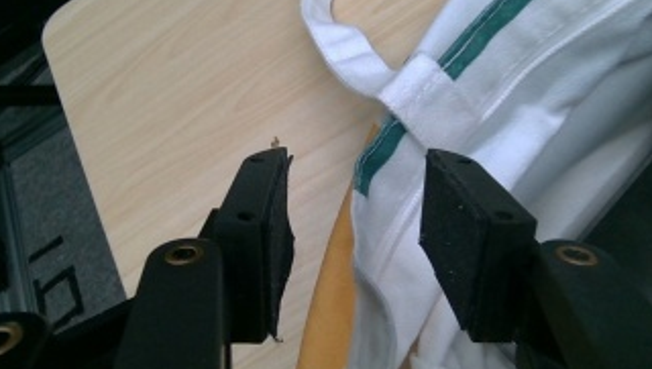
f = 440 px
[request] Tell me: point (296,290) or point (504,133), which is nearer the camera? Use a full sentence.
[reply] Of point (296,290) and point (504,133), the shallower in depth is point (504,133).
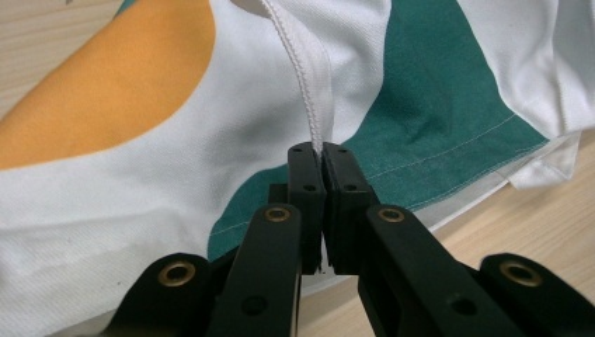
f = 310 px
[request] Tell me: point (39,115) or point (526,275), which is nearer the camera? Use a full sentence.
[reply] Of point (39,115) and point (526,275), the shallower in depth is point (526,275).
